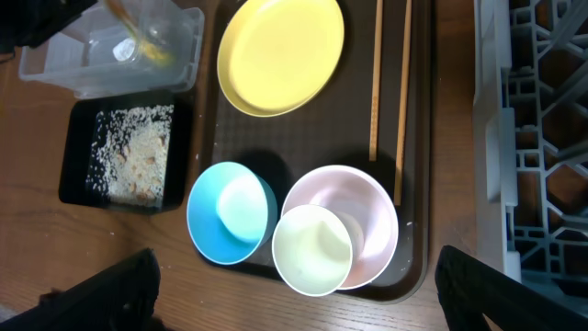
I'm aiming for the chopstick at 399,142: left or right from here?
right
Estimate depth: the chopstick at 399,142. (Unit: m) Digits only.
0.314
